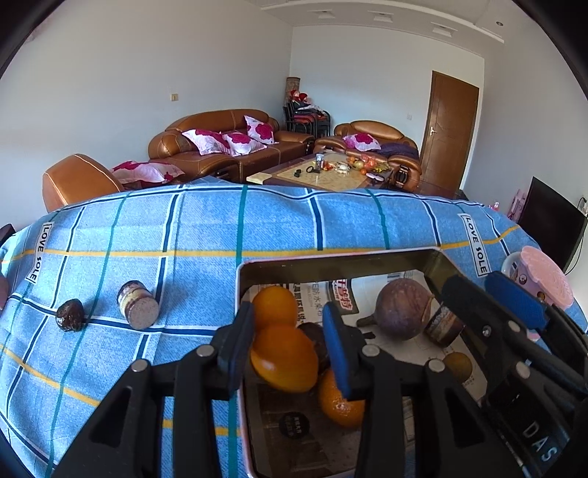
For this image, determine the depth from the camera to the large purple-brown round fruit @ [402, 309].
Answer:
13.9 cm
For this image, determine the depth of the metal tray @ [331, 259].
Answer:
18.2 cm
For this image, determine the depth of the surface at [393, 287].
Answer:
15.4 cm
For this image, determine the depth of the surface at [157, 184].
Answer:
105.8 cm
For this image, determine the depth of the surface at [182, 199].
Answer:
22.4 cm
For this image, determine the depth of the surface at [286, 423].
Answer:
11.0 cm
